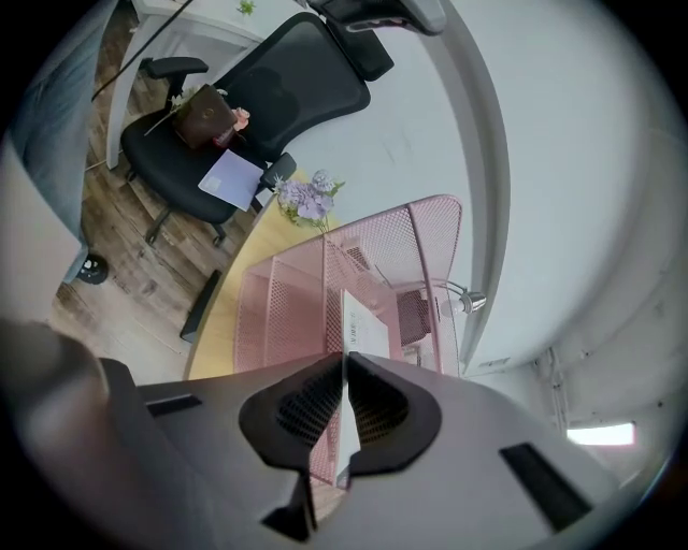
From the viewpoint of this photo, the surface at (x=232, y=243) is 88.3 cm away.
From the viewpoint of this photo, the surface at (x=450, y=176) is 70.2 cm away.
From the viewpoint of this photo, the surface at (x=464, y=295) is 37.6 cm away.
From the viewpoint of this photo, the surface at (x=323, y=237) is 15.5 cm away.
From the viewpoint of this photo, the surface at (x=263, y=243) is 27.1 cm away.
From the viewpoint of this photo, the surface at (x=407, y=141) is 63.5 cm away.
